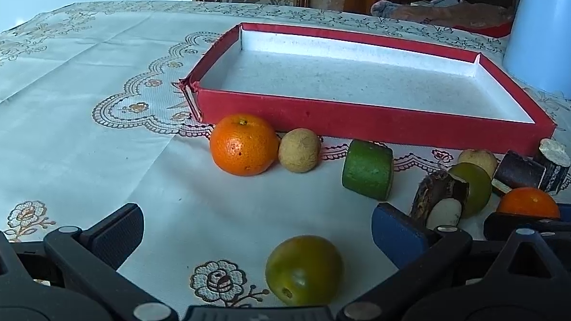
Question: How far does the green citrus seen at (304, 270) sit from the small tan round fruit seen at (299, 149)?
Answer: 9.9 centimetres

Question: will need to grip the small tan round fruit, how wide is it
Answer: 2.6 centimetres

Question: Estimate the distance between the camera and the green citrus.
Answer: 13.6 centimetres

